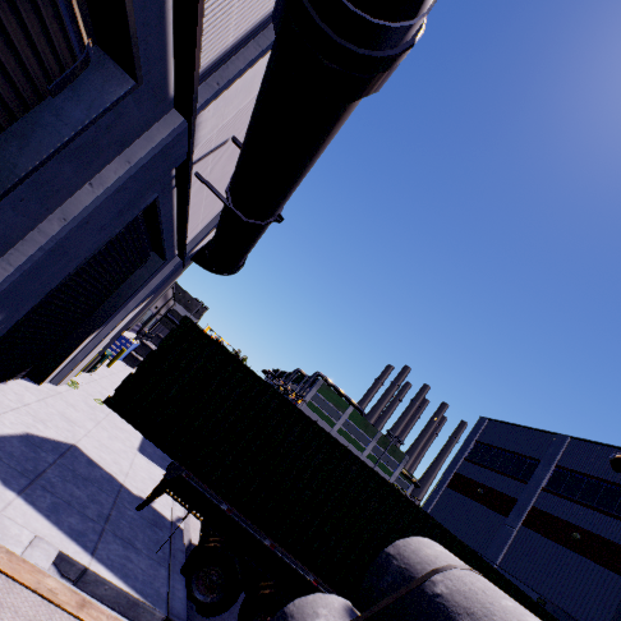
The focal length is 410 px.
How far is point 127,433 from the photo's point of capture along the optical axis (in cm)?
1208

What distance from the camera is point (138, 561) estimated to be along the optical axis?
609 centimetres

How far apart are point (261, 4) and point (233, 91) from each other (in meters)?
1.00

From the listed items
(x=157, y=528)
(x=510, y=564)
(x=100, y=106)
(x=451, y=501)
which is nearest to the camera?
(x=100, y=106)

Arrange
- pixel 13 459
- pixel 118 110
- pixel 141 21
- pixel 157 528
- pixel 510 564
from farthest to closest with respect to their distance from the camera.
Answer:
pixel 510 564 → pixel 157 528 → pixel 13 459 → pixel 118 110 → pixel 141 21

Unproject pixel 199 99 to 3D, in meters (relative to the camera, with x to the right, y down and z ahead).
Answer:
(-1.31, -2.50, 5.16)

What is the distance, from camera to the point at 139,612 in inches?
206

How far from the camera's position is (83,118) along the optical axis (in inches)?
149

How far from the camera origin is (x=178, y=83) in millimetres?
4542

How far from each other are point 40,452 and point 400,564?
22.4 feet

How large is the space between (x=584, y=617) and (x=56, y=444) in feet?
82.8

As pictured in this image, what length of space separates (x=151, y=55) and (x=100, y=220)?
6.71 feet

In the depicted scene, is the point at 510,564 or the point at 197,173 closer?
the point at 197,173

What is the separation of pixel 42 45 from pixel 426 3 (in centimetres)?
285

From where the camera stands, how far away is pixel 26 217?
420cm

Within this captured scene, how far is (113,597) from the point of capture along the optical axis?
17.0 feet

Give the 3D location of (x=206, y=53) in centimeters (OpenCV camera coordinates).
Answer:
(-111, -276, 470)

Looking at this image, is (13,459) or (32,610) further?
(13,459)

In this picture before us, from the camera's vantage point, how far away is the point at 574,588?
66.3ft

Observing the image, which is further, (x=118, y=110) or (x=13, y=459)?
(x=13, y=459)

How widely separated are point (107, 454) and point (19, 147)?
7.75 metres

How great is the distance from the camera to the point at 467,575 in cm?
254

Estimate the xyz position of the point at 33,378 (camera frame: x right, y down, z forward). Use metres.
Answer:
(-6.79, 1.74, 10.32)
